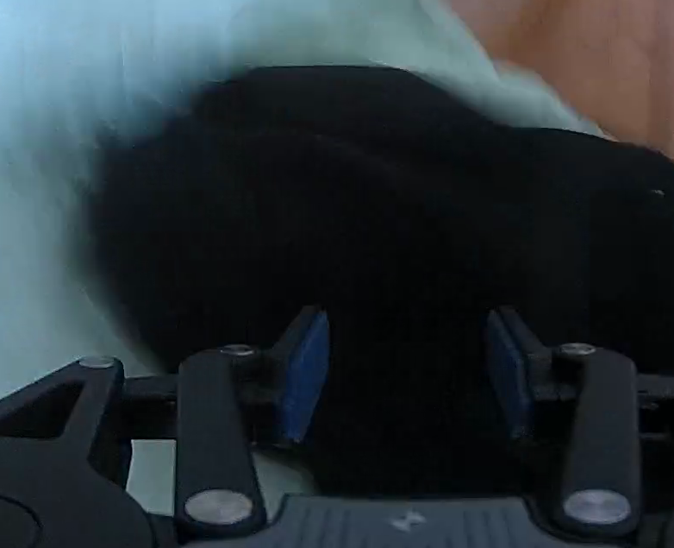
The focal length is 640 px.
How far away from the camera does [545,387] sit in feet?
0.336

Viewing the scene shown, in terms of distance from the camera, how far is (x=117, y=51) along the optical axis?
0.381 meters

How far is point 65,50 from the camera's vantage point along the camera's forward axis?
360 millimetres

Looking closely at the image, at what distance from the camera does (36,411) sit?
0.298ft

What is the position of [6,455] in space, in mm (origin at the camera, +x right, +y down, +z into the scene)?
(-42, 23, 72)

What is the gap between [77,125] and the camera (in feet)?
1.152

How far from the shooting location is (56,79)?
35.2cm

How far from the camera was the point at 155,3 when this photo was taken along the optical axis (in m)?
0.411

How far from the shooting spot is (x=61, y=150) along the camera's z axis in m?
0.342

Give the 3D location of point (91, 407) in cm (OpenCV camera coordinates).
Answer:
(-3.6, 2.0, 8.9)

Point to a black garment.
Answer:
[449,191]
